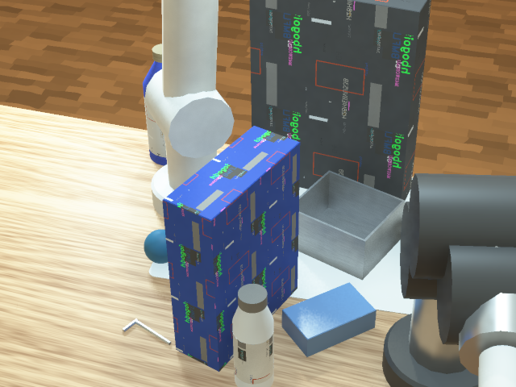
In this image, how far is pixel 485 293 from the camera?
0.80 meters

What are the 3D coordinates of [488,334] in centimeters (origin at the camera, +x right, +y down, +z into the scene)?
(18.9, 11.6, 77.9)

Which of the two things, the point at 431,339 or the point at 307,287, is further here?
the point at 307,287

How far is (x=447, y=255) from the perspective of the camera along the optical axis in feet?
2.71

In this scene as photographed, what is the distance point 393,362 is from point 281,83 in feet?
1.32

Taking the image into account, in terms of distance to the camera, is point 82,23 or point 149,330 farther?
point 82,23

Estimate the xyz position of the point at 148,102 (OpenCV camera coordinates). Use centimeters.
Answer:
(-14.0, -11.6, 121.3)

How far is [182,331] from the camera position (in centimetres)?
104.5

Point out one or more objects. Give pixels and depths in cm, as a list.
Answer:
- bin (351, 216): 125.5 cm
- hex key (147, 329): 109.6 cm

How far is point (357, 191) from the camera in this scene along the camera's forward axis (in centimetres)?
122.5

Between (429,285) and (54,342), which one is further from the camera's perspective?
(54,342)

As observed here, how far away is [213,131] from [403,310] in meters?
0.32

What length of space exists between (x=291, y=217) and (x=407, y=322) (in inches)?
6.84

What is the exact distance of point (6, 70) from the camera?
314.9 cm

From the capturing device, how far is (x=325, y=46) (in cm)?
116.8

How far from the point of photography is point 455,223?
821 mm

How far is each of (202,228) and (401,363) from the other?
0.27 meters

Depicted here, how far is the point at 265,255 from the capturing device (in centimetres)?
104.5
